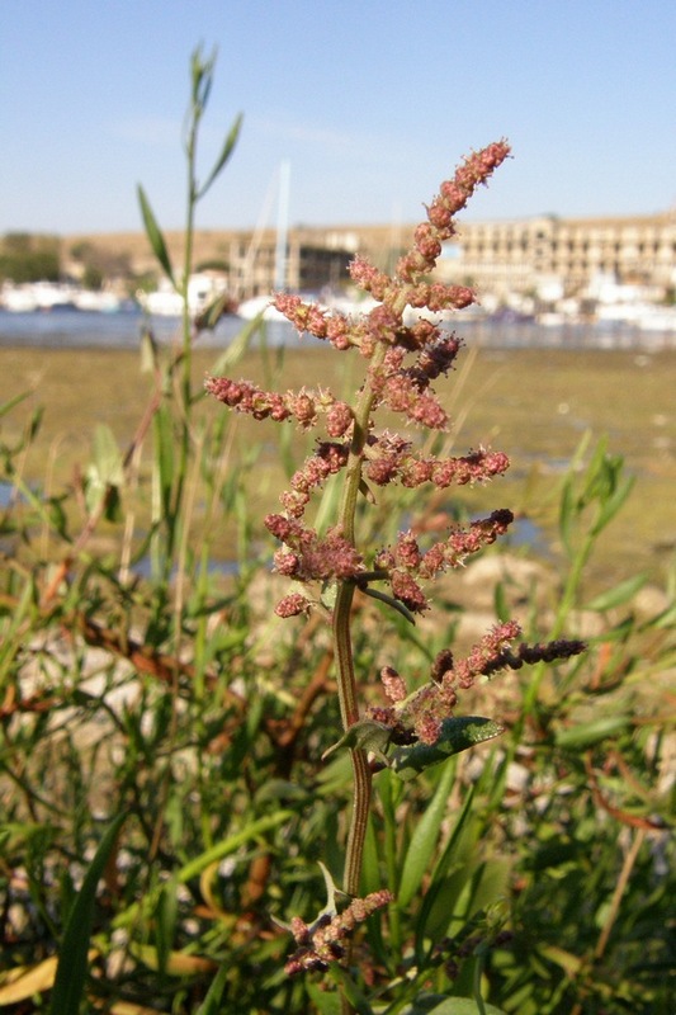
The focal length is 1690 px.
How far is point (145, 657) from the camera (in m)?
0.62
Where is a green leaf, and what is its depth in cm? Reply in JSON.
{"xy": [425, 840], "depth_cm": 47.3}
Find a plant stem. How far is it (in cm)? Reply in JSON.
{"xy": [345, 642], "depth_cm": 36.1}
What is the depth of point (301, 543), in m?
0.36
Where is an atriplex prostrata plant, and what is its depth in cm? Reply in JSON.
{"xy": [390, 566], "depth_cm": 36.8}
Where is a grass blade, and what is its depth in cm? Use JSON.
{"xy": [155, 235], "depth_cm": 60.1}
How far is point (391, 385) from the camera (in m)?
0.35
